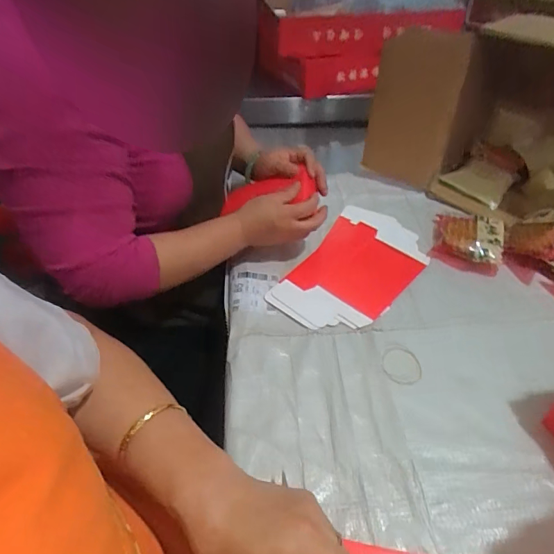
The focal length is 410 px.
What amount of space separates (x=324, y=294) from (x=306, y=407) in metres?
0.17

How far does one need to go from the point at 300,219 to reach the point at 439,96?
66.4 centimetres

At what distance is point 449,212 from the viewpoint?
72.9 cm

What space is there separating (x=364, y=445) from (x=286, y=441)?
8.5cm

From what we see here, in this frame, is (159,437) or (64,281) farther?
(64,281)

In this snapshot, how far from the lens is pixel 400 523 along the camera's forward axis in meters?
0.39

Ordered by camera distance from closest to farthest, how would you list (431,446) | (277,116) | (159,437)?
(159,437) < (431,446) < (277,116)

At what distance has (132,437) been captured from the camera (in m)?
0.32

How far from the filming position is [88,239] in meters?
0.45

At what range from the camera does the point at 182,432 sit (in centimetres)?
32.6

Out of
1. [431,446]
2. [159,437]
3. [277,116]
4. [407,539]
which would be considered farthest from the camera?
[277,116]

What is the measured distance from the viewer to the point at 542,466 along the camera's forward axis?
42.3 centimetres

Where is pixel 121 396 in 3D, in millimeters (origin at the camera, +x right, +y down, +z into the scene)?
(-129, 99, 341)

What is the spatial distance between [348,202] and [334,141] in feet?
1.77

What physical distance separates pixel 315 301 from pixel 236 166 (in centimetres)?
32.5

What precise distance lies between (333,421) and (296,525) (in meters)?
0.21

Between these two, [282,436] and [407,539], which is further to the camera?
[282,436]

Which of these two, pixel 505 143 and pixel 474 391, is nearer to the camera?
pixel 474 391

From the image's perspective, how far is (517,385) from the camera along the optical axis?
0.50m

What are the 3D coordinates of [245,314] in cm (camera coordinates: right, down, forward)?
(-4.4, 5.3, 57.2)

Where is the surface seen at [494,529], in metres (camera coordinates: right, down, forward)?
(0.206, 0.238, 0.389)

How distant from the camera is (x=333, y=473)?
0.43m

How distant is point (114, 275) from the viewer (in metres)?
0.49
